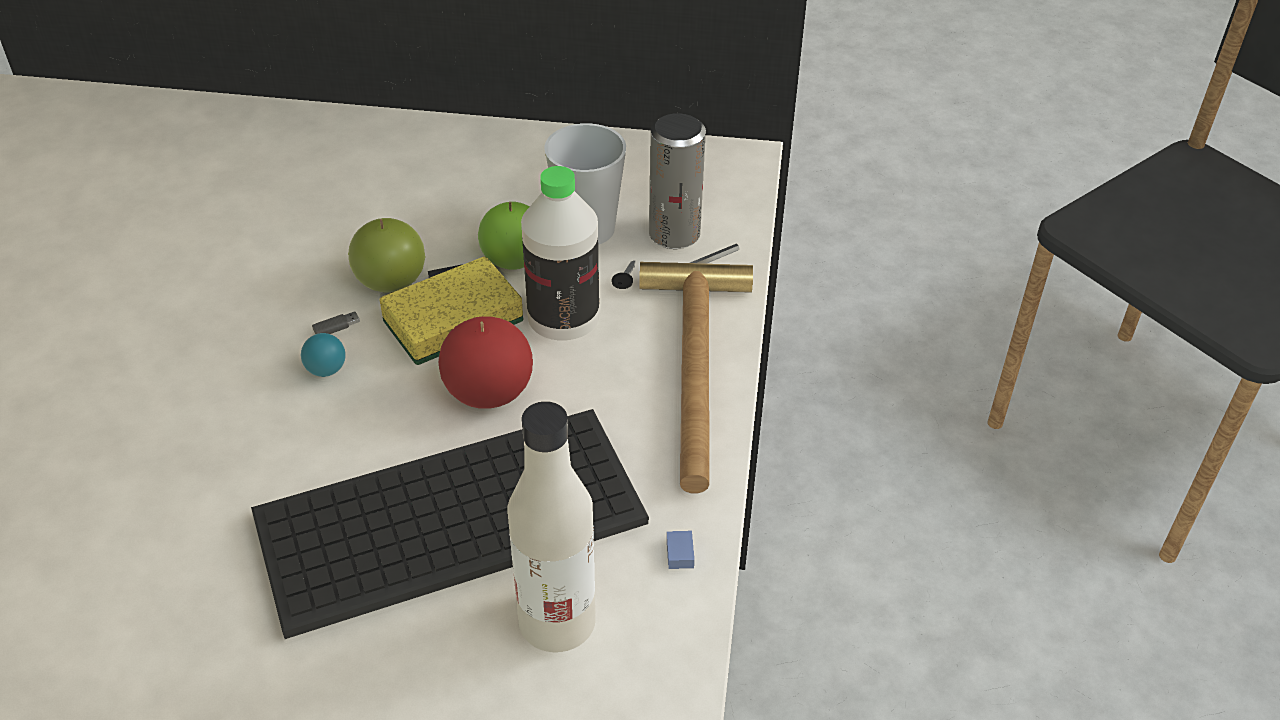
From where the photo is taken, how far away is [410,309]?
4.048 ft

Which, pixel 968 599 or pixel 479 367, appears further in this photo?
pixel 968 599

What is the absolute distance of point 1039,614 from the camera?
2.139 metres

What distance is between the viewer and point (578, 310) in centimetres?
122.8

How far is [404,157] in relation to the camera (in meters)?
1.452

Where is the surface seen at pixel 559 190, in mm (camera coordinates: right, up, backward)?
(-70, 147, -1149)

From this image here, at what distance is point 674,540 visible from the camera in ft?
3.510

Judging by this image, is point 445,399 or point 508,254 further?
point 508,254

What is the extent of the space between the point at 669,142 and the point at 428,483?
0.399 metres

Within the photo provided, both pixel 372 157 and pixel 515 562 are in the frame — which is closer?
pixel 515 562

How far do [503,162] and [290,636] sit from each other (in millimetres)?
622

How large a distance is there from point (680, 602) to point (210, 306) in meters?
0.562

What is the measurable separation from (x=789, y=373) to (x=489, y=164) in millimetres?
1192

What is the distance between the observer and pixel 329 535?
1.063 meters

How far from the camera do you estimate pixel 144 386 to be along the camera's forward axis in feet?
3.946

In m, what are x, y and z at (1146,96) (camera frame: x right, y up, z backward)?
(1.225, 0.637, -3.199)

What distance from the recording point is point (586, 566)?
95.3cm
